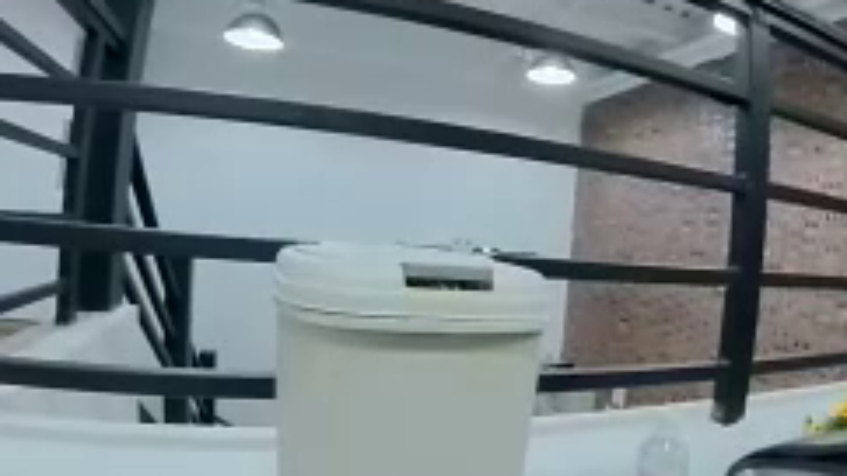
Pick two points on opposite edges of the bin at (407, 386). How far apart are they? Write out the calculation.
Actual size ≈ 19.5 cm
Edge pixels: (279, 383), (538, 379)
Apparent size = √((538 − 279)² + (383 − 379)²) = 259 px
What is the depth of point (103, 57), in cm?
130.7
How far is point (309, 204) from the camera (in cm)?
423.5
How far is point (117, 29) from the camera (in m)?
1.37
